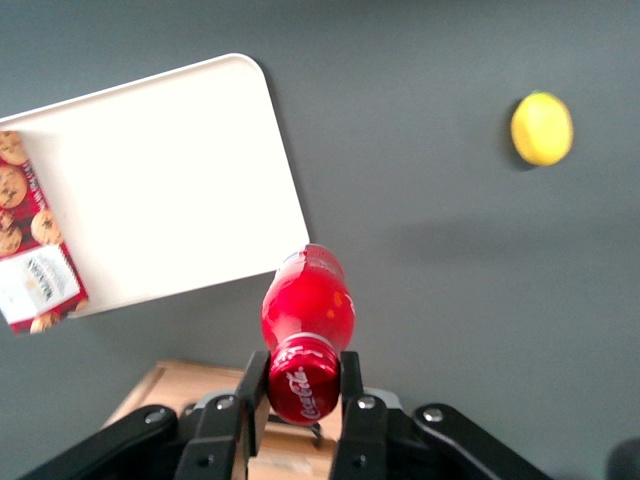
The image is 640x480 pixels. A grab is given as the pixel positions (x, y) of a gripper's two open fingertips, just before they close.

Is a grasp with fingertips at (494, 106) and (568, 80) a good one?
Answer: No

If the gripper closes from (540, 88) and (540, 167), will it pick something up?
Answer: Yes

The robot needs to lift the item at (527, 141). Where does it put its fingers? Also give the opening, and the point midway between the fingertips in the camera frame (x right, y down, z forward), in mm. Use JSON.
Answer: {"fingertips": [[498, 139], [571, 121]], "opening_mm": 86, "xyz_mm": [246, -128, 448]}

